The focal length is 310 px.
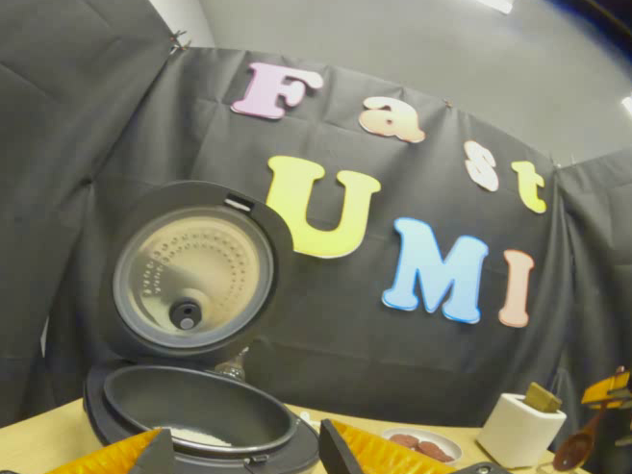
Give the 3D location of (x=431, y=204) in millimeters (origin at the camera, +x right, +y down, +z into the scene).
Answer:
(415, -141, 1041)

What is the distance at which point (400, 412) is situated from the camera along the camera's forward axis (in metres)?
0.839

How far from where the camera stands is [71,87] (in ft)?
1.909

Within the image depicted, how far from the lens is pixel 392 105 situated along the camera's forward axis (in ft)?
3.853

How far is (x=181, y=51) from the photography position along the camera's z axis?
3.457 ft

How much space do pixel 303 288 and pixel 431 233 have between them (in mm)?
493

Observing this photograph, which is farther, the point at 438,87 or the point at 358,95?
the point at 438,87

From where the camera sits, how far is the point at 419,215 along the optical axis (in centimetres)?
101.6

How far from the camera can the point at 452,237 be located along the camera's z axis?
102.4cm

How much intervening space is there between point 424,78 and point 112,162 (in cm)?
203.7

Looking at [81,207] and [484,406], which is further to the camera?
[484,406]

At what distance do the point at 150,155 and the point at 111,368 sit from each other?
2.661 ft

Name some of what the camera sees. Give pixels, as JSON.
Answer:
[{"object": "rice cooker", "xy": [207, 441]}]

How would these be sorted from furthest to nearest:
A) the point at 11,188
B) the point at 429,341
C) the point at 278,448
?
the point at 429,341 > the point at 11,188 > the point at 278,448

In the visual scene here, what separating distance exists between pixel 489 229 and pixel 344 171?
0.625 meters

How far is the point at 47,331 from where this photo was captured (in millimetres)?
584

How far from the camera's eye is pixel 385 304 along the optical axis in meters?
0.915

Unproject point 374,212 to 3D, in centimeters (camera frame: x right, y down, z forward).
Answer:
(19.2, -9.1, 98.5)
